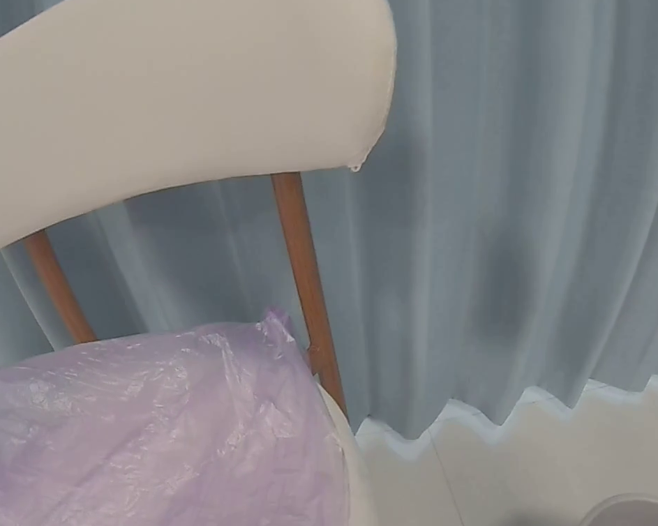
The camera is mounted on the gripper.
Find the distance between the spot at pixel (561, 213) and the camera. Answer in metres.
0.484 metres.
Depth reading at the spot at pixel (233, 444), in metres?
0.235 metres.
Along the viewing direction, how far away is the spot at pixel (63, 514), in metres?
0.175 metres.
